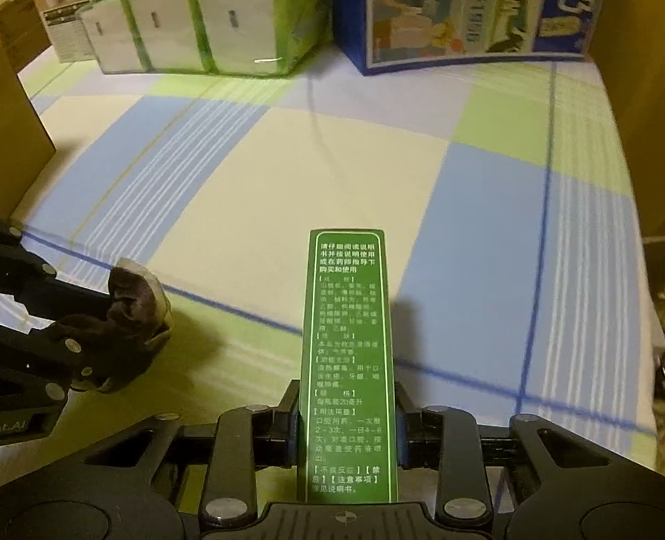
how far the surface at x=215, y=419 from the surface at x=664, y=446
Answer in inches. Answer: 25.4
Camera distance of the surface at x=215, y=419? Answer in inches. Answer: 7.2
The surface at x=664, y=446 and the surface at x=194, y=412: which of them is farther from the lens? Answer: surface at x=664, y=446
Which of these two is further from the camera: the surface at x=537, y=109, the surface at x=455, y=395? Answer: surface at x=537, y=109
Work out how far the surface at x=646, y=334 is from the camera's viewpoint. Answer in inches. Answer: 7.5
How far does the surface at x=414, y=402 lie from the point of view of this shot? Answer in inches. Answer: 7.2
